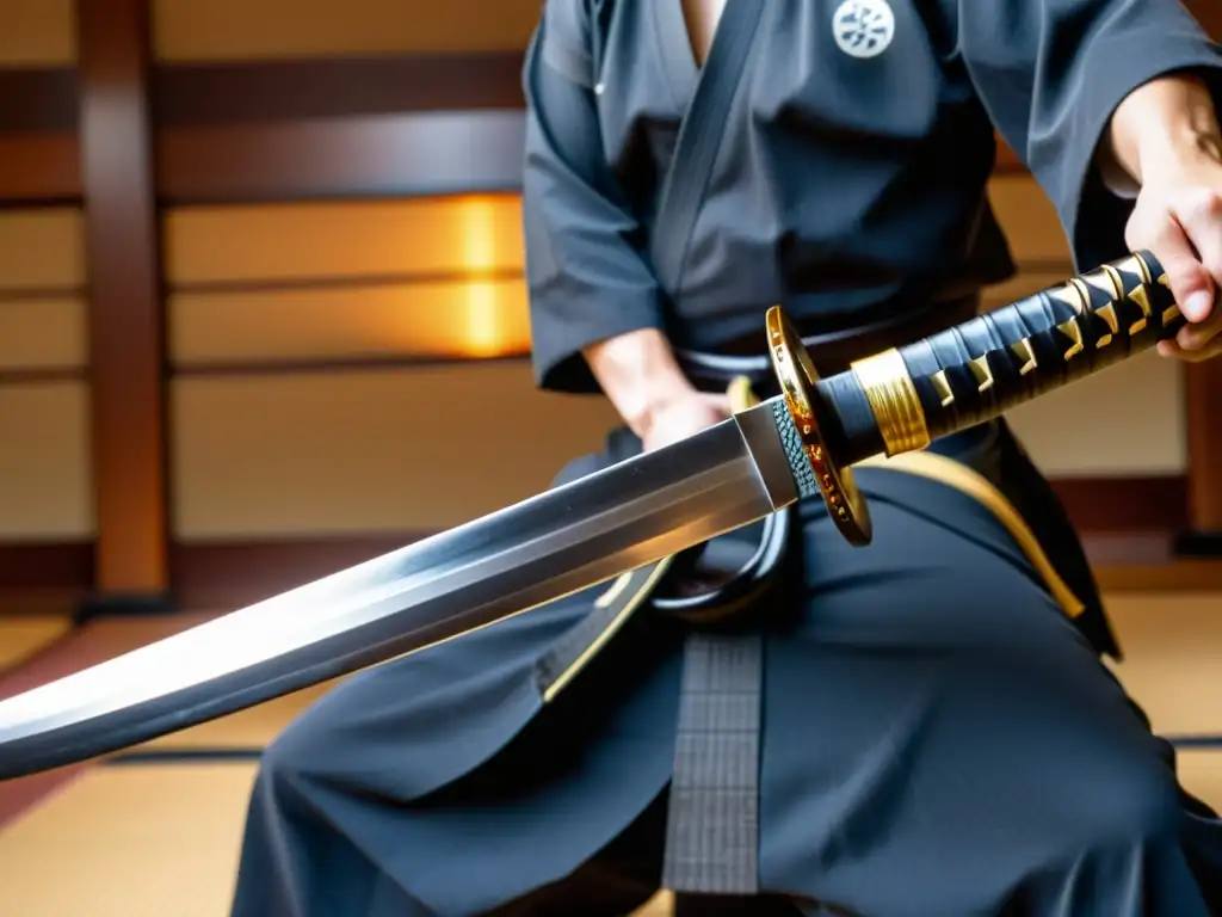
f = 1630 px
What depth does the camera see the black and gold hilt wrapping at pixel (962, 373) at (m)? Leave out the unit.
0.970
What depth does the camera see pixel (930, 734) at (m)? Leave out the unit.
0.992
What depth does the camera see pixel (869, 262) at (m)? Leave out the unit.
1.057
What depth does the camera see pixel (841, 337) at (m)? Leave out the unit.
1.067
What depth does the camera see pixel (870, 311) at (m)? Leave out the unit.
1.068
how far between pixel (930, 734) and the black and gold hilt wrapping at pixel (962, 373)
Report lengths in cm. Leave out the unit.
22.0
